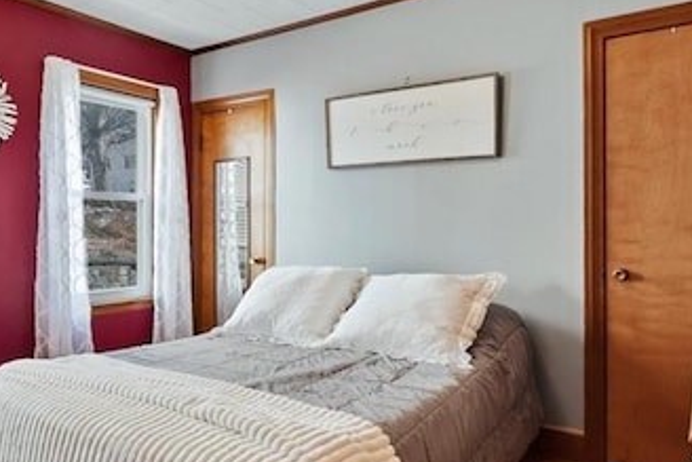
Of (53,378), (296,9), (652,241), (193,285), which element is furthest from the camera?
(193,285)

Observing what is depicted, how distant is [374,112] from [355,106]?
14cm

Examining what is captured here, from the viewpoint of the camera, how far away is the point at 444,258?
10.6 ft

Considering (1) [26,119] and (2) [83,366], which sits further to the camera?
(1) [26,119]

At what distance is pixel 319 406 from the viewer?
184 centimetres

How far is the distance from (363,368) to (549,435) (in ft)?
3.83

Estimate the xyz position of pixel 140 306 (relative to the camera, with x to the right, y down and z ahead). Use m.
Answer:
(-1.39, 0.51, 3.82)

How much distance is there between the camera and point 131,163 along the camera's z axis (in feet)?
12.8

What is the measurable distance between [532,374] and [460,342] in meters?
0.63

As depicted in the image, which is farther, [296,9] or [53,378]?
[296,9]

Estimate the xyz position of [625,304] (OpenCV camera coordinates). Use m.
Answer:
(1.24, 0.34, 2.78)

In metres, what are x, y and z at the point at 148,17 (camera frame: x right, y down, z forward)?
(-1.22, -1.31, 3.52)

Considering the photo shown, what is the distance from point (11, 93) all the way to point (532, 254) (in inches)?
114

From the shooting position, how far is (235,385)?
6.47 feet

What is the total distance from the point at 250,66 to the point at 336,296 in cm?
182

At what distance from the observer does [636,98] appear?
2.76 metres

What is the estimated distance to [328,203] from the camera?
11.9 feet

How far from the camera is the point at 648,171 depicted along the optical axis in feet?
8.96

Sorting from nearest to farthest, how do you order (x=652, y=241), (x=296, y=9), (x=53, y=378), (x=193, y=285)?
(x=53, y=378) < (x=652, y=241) < (x=296, y=9) < (x=193, y=285)

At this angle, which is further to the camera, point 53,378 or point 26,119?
point 26,119

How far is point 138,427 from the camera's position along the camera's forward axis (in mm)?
1544

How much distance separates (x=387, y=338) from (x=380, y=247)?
2.97 feet

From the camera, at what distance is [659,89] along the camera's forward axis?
107 inches
